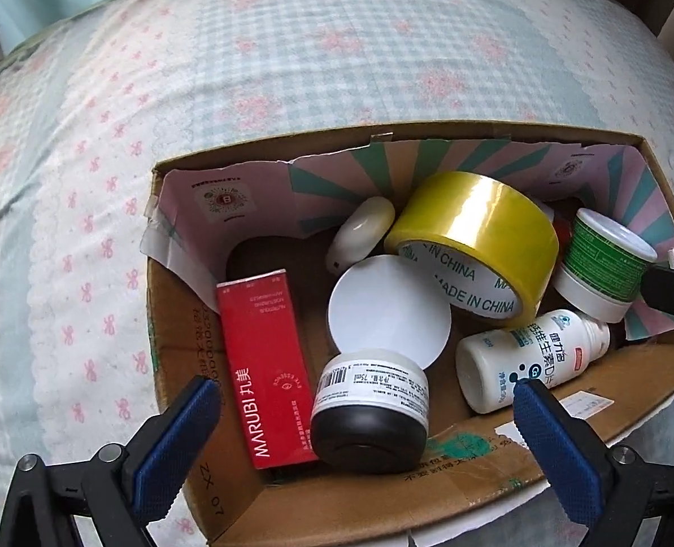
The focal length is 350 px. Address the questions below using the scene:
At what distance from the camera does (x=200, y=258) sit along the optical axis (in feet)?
0.58

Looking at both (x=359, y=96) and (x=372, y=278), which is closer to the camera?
(x=372, y=278)

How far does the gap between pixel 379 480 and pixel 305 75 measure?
12.27 inches

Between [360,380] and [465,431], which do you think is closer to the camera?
[360,380]

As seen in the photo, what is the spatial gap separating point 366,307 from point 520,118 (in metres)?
0.24

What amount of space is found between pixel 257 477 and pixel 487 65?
1.325 ft

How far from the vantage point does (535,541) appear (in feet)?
0.57

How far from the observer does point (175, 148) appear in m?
0.26

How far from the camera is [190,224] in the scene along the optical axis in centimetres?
16.8

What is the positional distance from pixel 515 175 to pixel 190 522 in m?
0.32

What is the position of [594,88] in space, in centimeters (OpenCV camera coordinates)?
(31.0, -23.5, 29.8)

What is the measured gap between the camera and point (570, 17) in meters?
0.34

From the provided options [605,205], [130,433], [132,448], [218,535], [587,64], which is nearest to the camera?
[132,448]

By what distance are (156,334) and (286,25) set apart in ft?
1.10

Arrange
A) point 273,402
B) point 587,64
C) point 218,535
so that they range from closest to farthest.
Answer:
point 218,535
point 273,402
point 587,64

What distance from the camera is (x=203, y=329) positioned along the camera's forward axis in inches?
6.44

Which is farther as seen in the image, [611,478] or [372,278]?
[372,278]

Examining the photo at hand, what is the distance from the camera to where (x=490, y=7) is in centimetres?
32.8

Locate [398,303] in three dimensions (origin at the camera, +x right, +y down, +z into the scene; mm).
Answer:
(33, 16, 185)

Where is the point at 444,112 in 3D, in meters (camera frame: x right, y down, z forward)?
(0.091, -0.141, 0.270)

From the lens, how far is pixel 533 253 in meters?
0.15

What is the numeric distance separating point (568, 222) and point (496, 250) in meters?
0.10

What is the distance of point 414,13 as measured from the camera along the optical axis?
12.34 inches
